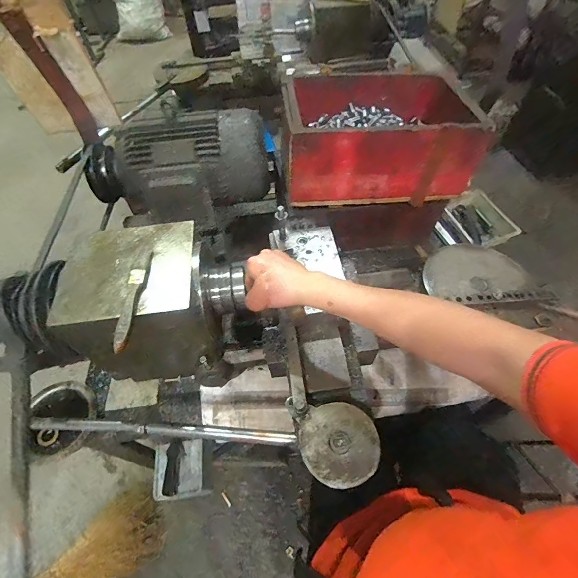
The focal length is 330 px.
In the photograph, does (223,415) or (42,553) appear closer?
(223,415)

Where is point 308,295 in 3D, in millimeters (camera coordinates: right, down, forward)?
(23, 7, 404)

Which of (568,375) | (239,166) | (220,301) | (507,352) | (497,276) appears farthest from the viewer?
(239,166)

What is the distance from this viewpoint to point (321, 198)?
25.45 inches

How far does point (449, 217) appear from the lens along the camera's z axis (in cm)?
86.2

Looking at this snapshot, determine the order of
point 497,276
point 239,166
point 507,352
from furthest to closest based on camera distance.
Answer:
1. point 239,166
2. point 497,276
3. point 507,352

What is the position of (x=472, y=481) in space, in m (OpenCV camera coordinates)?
(0.304, 0.319, 0.550)

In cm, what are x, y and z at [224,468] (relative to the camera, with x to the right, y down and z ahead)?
(-23.3, 64.9, 119.4)

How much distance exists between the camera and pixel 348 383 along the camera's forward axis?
47.7 centimetres

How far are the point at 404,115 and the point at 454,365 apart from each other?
64.7 centimetres

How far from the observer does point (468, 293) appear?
587mm

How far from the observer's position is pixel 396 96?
736 millimetres

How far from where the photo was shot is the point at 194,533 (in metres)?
1.108

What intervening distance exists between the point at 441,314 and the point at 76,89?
910mm

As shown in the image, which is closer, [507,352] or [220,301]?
[507,352]

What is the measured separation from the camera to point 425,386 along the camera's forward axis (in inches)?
24.09

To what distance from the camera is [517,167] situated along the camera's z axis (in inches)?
86.31

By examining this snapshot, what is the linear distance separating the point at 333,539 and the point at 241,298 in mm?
398

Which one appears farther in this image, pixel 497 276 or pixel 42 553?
pixel 42 553

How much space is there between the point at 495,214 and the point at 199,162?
733mm

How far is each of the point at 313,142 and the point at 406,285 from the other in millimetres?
308

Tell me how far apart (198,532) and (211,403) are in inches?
31.68

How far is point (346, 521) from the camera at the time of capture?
20.46 inches
